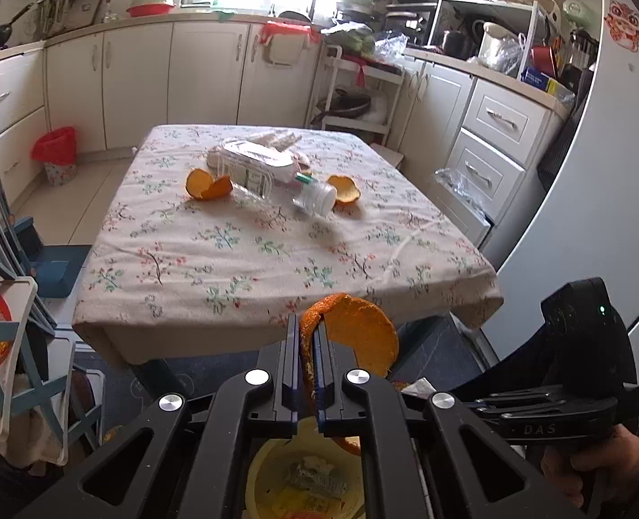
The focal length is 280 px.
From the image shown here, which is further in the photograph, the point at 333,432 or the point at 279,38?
the point at 279,38

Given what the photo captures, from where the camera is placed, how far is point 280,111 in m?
1.294

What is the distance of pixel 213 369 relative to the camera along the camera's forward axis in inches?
22.46

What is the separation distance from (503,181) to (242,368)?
3.111 ft

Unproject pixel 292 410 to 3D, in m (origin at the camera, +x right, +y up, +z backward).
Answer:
(-0.007, -0.042, -0.069)

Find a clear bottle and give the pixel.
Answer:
(257, 171)

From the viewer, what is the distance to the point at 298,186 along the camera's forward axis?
33.7cm

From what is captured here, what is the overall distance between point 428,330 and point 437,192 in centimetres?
72.6

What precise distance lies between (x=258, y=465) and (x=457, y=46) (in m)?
1.654

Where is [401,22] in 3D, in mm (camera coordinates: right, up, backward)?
(546, 1463, -1202)

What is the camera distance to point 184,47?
2.929ft

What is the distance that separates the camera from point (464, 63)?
76.3 cm

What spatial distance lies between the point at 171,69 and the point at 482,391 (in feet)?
5.182

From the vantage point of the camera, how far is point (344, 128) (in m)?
1.227

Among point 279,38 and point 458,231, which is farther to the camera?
point 279,38

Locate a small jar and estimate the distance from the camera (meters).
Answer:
(314, 192), 0.311 meters

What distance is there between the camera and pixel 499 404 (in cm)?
17.0

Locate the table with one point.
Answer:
(257, 247)

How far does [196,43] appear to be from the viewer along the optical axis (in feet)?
2.959

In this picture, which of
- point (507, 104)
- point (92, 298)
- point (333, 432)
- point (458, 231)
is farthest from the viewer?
point (507, 104)
